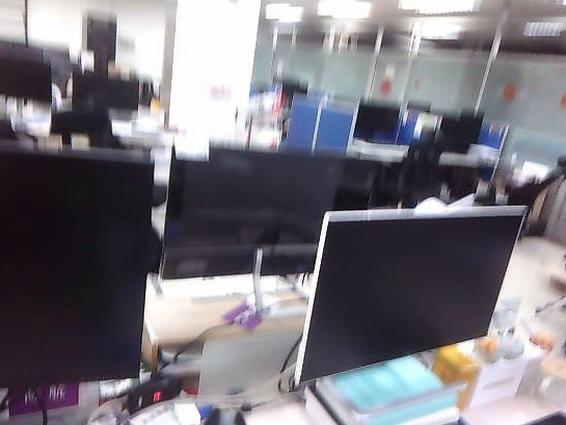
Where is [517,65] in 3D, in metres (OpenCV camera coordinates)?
(2.491, -1.553, 5.148)

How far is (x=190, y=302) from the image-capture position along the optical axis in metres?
1.140

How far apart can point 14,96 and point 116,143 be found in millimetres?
1127

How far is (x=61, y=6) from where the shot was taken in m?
5.182

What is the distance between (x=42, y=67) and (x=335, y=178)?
107.34 inches

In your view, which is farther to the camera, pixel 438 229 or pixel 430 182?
pixel 430 182

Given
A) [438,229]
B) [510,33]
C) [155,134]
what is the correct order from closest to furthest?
[438,229] → [155,134] → [510,33]

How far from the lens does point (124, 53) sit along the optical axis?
533.2 cm

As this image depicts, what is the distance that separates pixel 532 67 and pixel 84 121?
453.0cm

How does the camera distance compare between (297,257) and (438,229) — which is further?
(297,257)

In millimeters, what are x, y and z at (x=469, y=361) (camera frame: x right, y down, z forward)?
(427, 340, 1080)

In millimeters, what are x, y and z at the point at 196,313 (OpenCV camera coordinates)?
(-203, 238, 1100)

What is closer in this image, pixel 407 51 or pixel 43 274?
pixel 43 274

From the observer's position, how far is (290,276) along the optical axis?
3.982 ft

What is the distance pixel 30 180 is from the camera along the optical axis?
54.9cm

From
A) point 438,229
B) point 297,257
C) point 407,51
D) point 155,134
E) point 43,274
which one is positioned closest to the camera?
point 43,274

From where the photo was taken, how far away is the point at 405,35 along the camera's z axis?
19.332 ft

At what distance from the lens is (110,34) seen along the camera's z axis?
4.976 m

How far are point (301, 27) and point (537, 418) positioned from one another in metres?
5.695

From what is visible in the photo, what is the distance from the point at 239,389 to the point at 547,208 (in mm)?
4708

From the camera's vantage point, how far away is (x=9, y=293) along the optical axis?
1.889 ft

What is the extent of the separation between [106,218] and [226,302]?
622 millimetres

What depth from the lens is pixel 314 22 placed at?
19.840 feet
